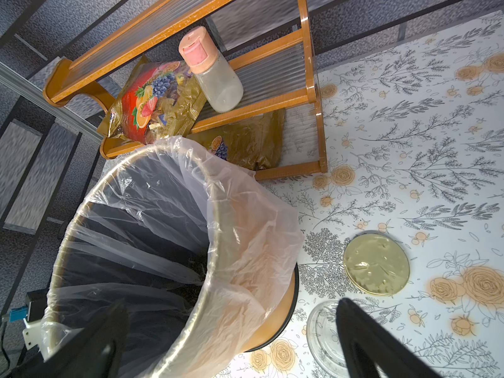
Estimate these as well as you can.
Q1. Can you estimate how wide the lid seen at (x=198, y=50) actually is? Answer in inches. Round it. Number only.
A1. 2

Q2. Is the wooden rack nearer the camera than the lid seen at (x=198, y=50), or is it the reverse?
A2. lid

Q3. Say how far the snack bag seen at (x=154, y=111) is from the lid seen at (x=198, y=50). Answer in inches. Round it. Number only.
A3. 6

